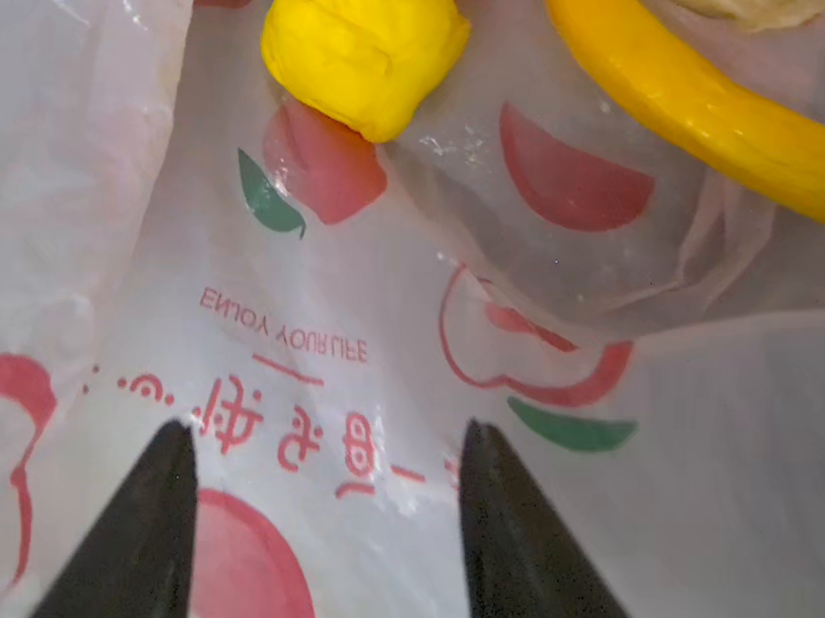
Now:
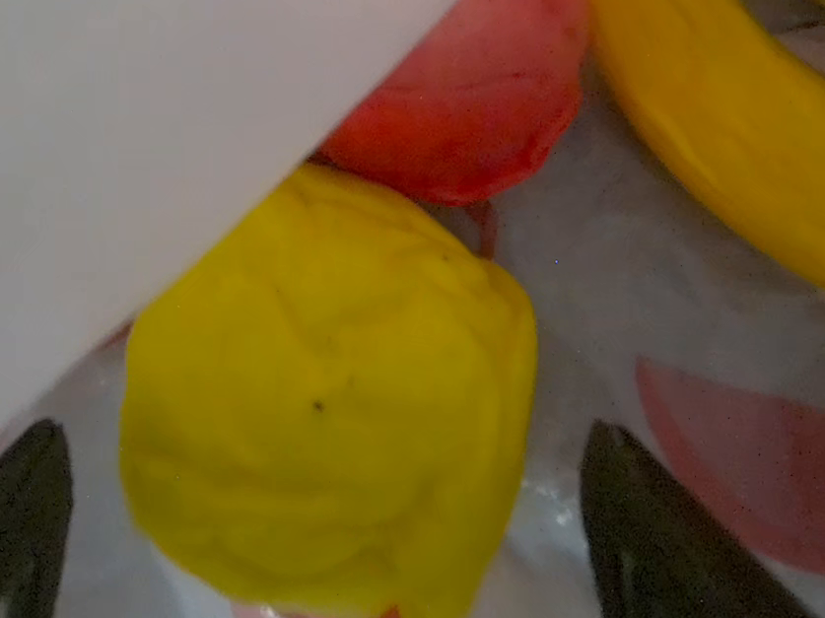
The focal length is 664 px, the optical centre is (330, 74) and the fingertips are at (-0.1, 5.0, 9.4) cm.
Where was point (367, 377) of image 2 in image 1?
out of view
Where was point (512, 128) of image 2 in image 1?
out of view
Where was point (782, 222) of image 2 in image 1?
[591, 39]
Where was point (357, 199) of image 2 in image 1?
out of view
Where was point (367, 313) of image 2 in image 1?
out of view
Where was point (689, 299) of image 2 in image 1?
[540, 86]
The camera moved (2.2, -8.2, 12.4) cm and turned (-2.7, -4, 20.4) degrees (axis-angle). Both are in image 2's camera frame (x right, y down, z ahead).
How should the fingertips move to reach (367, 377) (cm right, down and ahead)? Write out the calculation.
Same point in image 1: out of view, so can't triangulate
Estimated depth: about 9.3 cm
Right of the camera: about 0.5 cm
Down from the camera: about 4.0 cm
Offset = (right, down, depth) - fingertips = (0.5, 4.0, 9.3) - (-0.1, 5.0, 9.4) = (0.6, -1.0, -0.1) cm
Would the fingertips close on that exact spot? maybe
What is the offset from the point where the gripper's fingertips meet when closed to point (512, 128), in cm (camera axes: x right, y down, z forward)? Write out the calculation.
Same point in image 1: out of view, so can't triangulate
Estimated depth: about 11.0 cm
Right of the camera = (x - centre x) * depth / focal length = (512 - 330) * 11.0 / 664 = 3.0 cm
Down from the camera = (y - centre y) * depth / focal length = (128 - 74) * 11.0 / 664 = 0.9 cm
Offset = (right, down, depth) - fingertips = (3.0, 0.9, 11.0) - (-0.1, 5.0, 9.4) = (3.1, -4.1, 1.6) cm
Would the fingertips close on that exact spot? no
